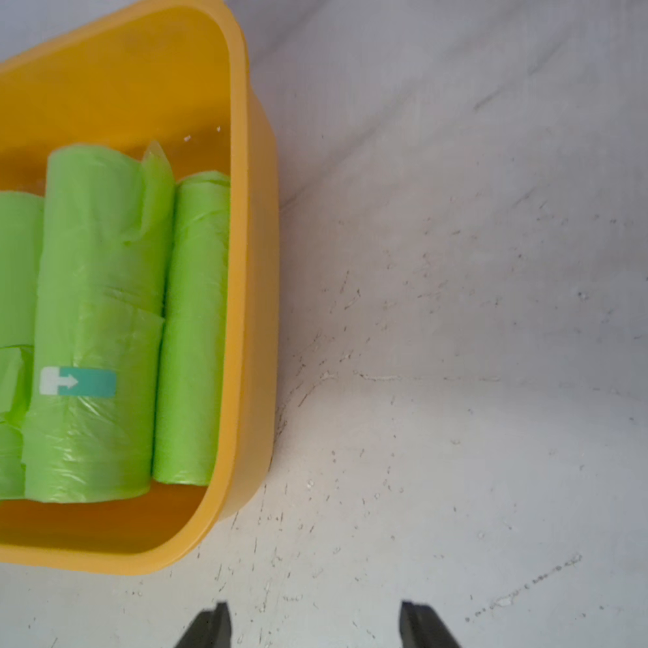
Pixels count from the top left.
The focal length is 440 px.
**Question:** Figure out the length of the green plastic bag roll at pixel 107,193. I need it in mm.
**Answer:** About 129 mm, I think.

